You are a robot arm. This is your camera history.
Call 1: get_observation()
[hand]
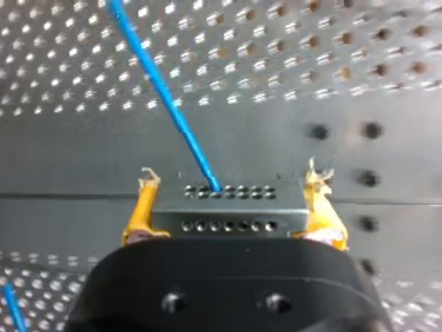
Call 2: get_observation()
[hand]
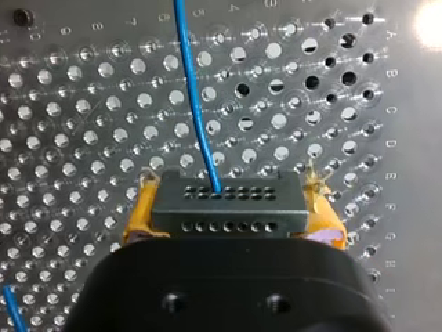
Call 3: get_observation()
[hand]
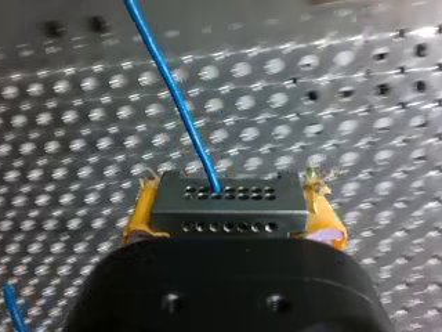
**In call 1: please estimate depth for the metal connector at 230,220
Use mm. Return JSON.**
{"answer_mm": 111}

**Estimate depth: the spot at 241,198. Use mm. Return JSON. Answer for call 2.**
{"answer_mm": 116}

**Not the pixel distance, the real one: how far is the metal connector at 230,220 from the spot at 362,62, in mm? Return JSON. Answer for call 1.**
{"answer_mm": 175}

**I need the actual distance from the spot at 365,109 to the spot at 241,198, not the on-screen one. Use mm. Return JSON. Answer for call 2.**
{"answer_mm": 148}

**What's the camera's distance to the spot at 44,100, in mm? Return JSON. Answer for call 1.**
{"answer_mm": 324}

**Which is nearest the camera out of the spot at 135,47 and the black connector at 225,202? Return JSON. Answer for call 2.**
{"answer": "black connector at 225,202"}

